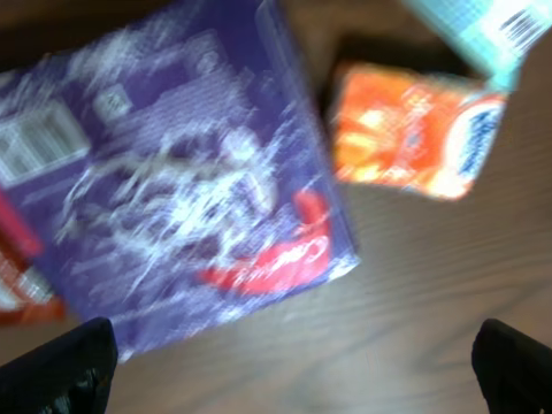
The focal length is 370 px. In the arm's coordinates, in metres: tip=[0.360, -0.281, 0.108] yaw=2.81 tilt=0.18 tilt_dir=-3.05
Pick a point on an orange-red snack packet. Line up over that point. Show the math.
Orange-red snack packet: at (418, 121)
Going straight down, the gripper lands at: (267, 238)
Error right in the image ≈ 0.069 m
Error up in the image ≈ 0.042 m
Image right, in the arm's axes = (cos(yaw), sin(yaw)) = (cos(2.81), sin(2.81)) = (-0.946, 0.326)
Image up, in the arm's axes = (-sin(yaw), cos(yaw)) = (-0.326, -0.946)
Move = error right × image right + error up × image up = 0.069 × (-0.946, 0.326) + 0.042 × (-0.326, -0.946) = (-0.079, -0.017) m
New position = tip + move = (0.360, -0.281) + (-0.079, -0.017) = (0.281, -0.298) m
Distance to move = √((-0.079)² + (-0.017)²) = 0.081 m
Already lined up (within 0.02 m)? 0.081 ≥ 0.02, so no
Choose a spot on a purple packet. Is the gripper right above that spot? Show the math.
Purple packet: at (133, 151)
Going straight down, the gripper lands at: (267, 238)
Error right in the image ≈ -0.046 m
Error up in the image ≈ 0.037 m
Image right, in the arm's axes = (cos(yaw), sin(yaw)) = (cos(2.81), sin(2.81)) = (-0.946, 0.326)
Image up, in the arm's axes = (-sin(yaw), cos(yaw)) = (-0.326, -0.946)
Move = error right × image right + error up × image up = -0.046 × (-0.946, 0.326) + 0.037 × (-0.326, -0.946) = (0.031, -0.050) m
New position = tip + move = (0.360, -0.281) + (0.031, -0.050) = (0.391, -0.331) m
Distance to move = √(0.031² + (-0.050)²) = 0.059 m
Lined up (within 0.02 m)? 0.059 ≥ 0.02, so no
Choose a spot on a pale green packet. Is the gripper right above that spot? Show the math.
Pale green packet: at (491, 29)
Going straight down, the gripper lands at: (267, 238)
Error right in the image ≈ 0.099 m
Error up in the image ≈ 0.080 m
Image right, in the arm's axes = (cos(yaw), sin(yaw)) = (cos(2.81), sin(2.81)) = (-0.946, 0.326)
Image up, in the arm's axes = (-sin(yaw), cos(yaw)) = (-0.326, -0.946)
Move = error right × image right + error up × image up = 0.099 × (-0.946, 0.326) + 0.080 × (-0.326, -0.946) = (-0.120, -0.043) m
New position = tip + move = (0.360, -0.281) + (-0.120, -0.043) = (0.240, -0.324) m
Distance to move = √((-0.120)² + (-0.043)²) = 0.127 m
Lined up (within 0.02 m)? 0.127 ≥ 0.02, so no
